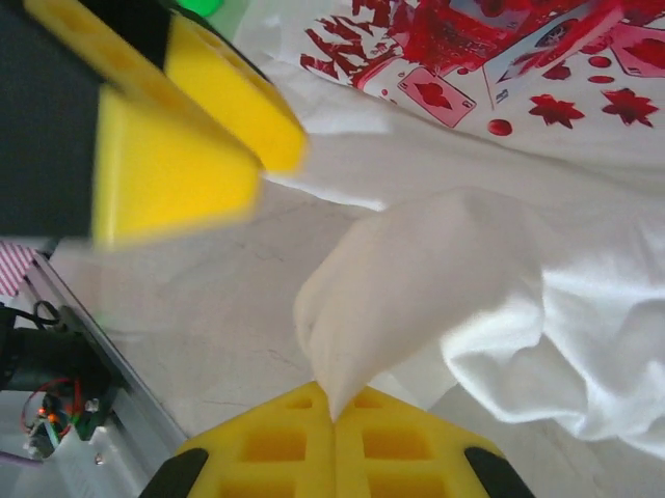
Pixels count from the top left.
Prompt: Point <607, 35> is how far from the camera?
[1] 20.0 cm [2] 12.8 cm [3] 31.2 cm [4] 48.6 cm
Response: 1

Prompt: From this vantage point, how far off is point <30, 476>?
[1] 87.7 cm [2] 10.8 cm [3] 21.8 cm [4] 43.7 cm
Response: 4

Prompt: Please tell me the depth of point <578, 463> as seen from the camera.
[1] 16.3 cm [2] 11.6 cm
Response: 1

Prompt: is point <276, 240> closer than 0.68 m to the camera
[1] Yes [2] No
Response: 1

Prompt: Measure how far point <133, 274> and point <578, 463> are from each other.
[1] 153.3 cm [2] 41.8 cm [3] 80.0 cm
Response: 2

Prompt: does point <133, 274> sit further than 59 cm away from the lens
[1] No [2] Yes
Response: 1

